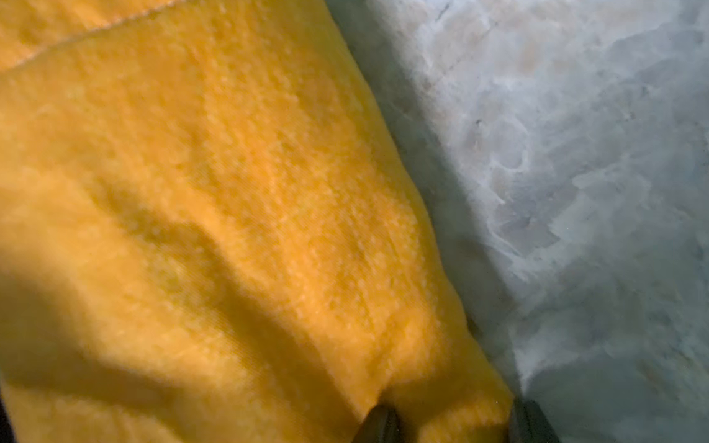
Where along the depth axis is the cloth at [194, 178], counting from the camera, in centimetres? ~9.4 cm
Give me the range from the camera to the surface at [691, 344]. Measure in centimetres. ~7.5 cm
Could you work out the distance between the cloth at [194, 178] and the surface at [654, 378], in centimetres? ~10.4 cm
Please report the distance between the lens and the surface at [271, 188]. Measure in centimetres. ~9.3 cm
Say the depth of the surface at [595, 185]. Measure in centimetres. ~8.1 cm
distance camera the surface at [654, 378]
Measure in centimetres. ~7.9 cm
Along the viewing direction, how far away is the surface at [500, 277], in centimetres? ~9.4 cm
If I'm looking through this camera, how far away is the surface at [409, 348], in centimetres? ~9.1 cm
